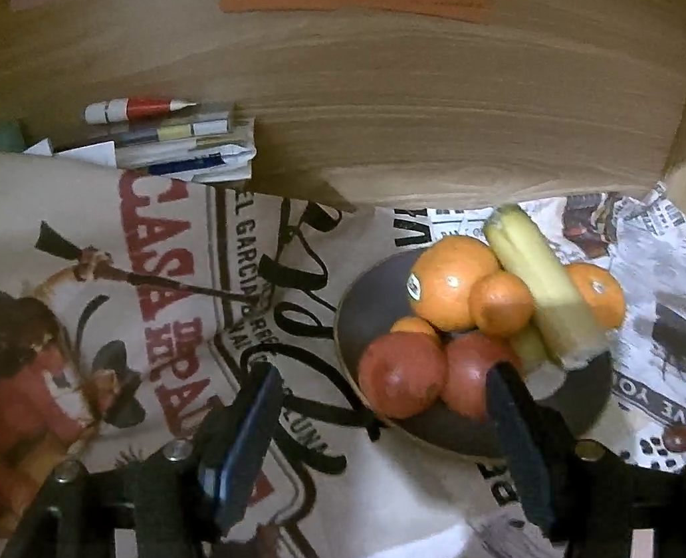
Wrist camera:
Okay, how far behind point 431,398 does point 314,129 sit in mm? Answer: 111 mm
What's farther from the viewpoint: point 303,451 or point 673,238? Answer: point 673,238
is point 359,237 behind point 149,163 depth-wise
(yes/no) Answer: yes
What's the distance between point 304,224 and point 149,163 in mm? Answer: 115 mm
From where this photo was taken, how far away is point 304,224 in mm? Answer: 280 mm
